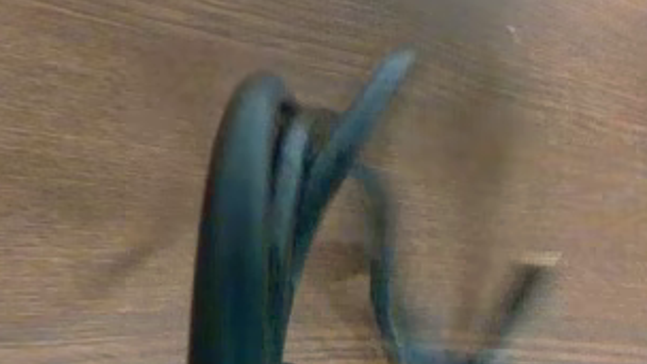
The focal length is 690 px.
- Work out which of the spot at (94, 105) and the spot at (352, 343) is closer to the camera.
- the spot at (94, 105)
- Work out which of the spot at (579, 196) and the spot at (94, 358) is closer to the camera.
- the spot at (94, 358)
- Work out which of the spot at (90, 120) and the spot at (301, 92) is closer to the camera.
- the spot at (90, 120)
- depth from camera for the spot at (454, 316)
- 38.0 cm
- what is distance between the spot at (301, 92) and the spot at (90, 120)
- 11.0 cm
